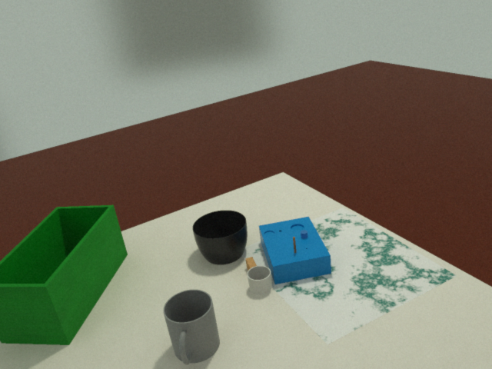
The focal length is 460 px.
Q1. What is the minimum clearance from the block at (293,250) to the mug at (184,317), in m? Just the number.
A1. 0.183

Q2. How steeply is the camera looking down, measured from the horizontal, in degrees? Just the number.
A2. 26

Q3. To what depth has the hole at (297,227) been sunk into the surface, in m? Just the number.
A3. 0.005

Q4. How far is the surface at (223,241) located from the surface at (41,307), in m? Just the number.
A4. 0.409

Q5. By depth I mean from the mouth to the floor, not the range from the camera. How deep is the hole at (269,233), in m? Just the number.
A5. 0.003

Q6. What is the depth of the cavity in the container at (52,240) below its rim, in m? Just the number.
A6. 0.144

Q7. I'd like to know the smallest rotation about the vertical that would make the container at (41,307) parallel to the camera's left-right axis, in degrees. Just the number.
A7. 81

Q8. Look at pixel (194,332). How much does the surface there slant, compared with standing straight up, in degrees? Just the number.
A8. 0

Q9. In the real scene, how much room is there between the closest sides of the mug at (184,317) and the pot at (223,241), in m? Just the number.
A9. 0.195

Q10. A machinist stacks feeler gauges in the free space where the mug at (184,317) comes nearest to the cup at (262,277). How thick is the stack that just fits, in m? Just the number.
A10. 0.132

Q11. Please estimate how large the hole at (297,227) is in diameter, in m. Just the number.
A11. 0.034

